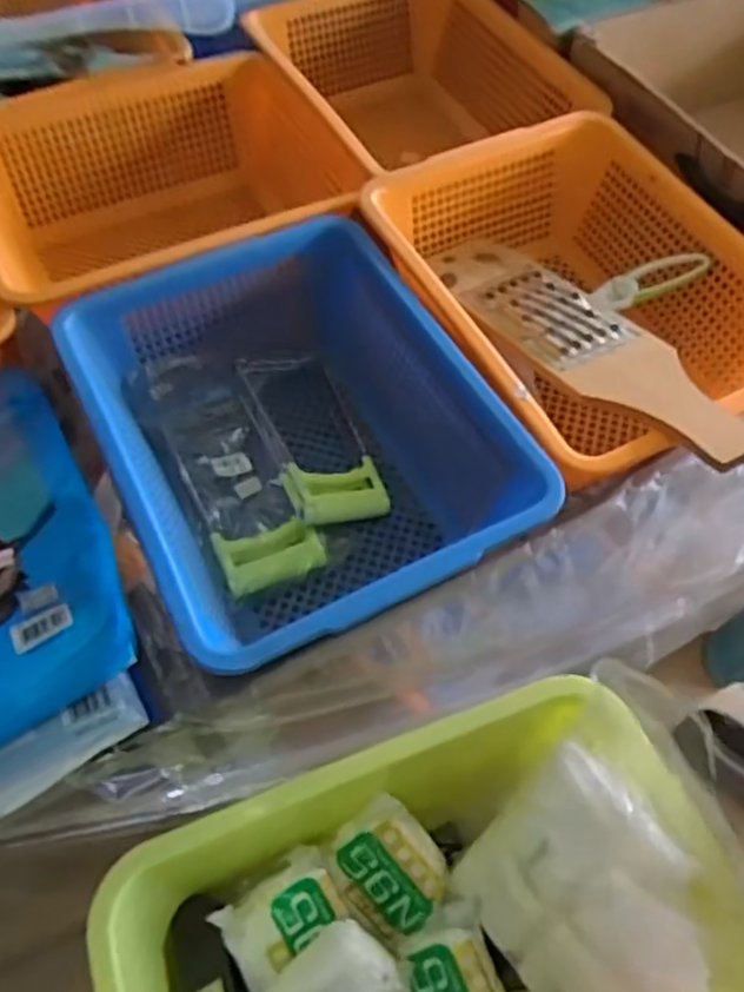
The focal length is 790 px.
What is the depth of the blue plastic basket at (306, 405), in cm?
65.5
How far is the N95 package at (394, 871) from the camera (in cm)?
77.5
